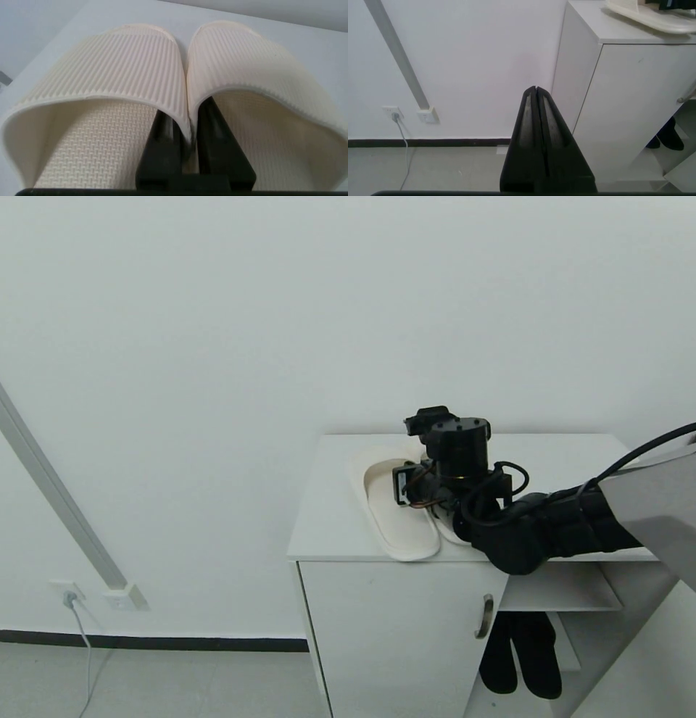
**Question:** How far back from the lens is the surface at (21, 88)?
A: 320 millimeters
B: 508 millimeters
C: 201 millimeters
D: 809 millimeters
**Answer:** C

